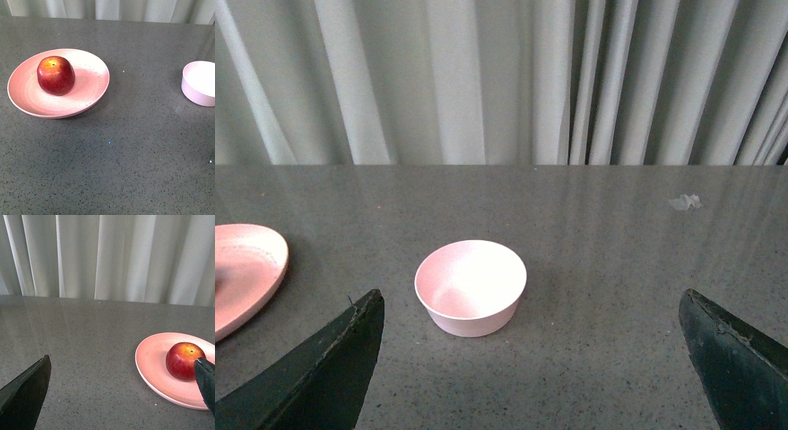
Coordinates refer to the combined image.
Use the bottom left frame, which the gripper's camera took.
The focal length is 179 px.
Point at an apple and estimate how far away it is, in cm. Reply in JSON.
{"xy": [183, 359], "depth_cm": 35.2}
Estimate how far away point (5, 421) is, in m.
0.06
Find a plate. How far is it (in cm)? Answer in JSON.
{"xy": [158, 367], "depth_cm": 41.5}
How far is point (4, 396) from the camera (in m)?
0.07
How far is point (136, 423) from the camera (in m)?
0.31
